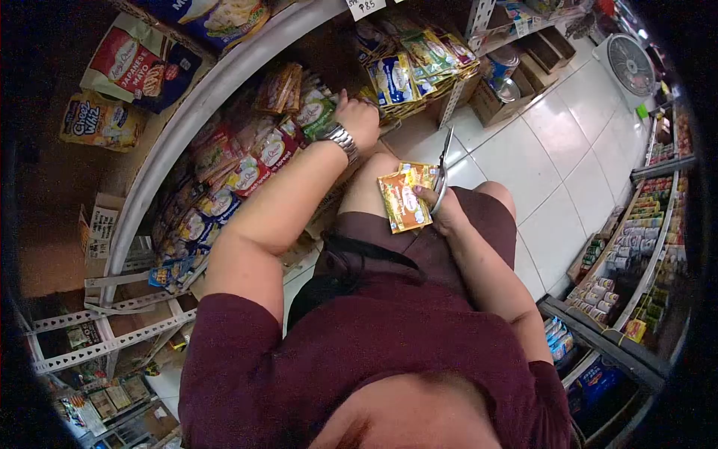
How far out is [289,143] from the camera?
0.424 metres

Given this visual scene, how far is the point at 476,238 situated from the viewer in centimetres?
36.3

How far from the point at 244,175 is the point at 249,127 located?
0.098 metres

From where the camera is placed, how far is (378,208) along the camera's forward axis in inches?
17.49

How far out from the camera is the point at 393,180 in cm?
41.1

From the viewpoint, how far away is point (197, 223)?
1.546 feet

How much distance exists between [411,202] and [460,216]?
0.310ft

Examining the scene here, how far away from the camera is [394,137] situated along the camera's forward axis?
917mm

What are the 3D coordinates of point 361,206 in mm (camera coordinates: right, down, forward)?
(18, -28, 464)

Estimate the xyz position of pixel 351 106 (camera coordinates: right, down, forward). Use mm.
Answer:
(-2, -193, 355)

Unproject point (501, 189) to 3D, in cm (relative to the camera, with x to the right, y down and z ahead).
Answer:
(32.4, -6.8, 41.8)

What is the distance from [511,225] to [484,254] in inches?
5.70

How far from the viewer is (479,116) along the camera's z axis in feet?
2.702

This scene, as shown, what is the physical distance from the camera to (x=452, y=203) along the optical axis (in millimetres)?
391

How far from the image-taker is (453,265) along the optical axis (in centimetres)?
38.0
